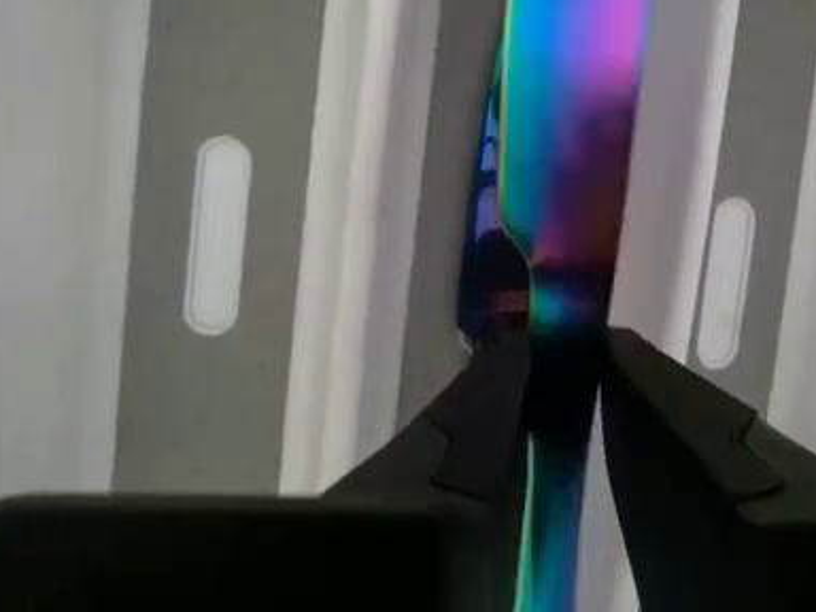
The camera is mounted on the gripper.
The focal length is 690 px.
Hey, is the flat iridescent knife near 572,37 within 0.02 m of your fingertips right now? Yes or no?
No
